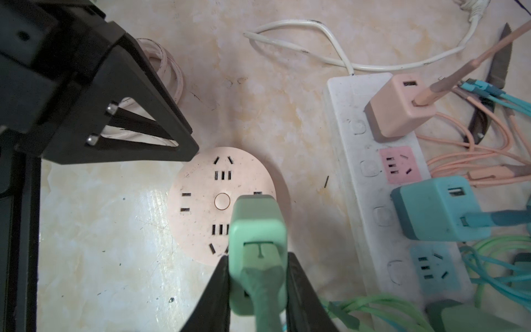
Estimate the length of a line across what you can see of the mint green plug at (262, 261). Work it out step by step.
Real span ≈ 2.6 cm
Endpoints: (228, 261), (287, 261)
Span in the image = 287 - 228 = 59 px
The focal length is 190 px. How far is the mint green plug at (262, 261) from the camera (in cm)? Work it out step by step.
Distance from the camera = focal length × real span / span in the image = 190 × 2.6 / 59 = 8.4 cm
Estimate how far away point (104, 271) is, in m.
0.179
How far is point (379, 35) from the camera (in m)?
0.268
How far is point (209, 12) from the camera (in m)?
0.278
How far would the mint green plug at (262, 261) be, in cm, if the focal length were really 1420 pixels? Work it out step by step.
Distance from the camera = focal length × real span / span in the image = 1420 × 2.6 / 59 = 62.6 cm
